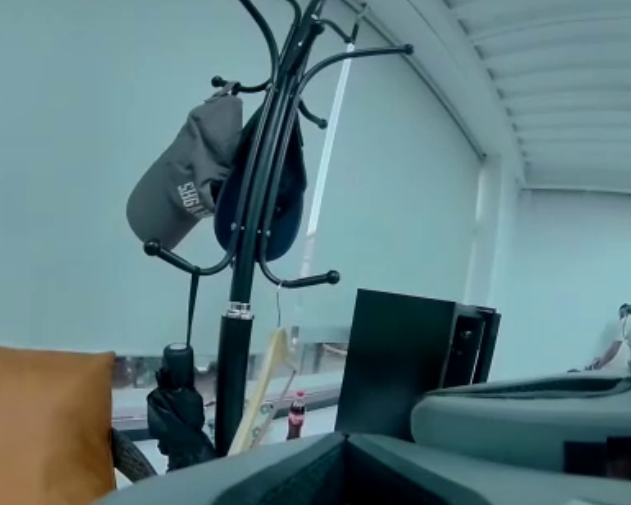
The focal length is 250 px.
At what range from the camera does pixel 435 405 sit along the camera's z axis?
7.1cm

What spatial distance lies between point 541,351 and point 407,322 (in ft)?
9.465

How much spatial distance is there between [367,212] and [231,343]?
3.306 feet

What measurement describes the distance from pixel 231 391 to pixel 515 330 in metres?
3.281

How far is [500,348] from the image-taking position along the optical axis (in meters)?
2.357

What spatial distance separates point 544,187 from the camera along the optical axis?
2422 mm

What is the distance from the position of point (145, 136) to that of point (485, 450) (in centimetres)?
93.5

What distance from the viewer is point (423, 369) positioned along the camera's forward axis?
595 mm

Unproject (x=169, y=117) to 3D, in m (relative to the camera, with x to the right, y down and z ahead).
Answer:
(-0.449, -0.433, 0.714)

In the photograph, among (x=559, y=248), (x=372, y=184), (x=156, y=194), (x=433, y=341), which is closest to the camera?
(x=156, y=194)

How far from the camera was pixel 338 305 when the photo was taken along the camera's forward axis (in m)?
1.097

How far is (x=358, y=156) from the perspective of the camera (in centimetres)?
118.2

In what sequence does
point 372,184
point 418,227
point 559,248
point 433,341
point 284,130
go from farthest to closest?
point 559,248 → point 418,227 → point 372,184 → point 433,341 → point 284,130

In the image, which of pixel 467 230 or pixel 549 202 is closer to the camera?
pixel 467 230

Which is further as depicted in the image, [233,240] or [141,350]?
[141,350]

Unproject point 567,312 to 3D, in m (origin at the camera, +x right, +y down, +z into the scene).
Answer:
(2.935, 0.521, 1.984)

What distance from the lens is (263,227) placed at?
0.381m

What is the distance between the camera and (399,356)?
666mm

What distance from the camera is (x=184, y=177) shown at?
35.3cm

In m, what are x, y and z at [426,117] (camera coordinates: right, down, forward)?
(0.728, -0.967, 1.581)

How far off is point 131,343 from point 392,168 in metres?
1.398

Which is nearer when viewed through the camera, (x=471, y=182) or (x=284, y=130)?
(x=284, y=130)
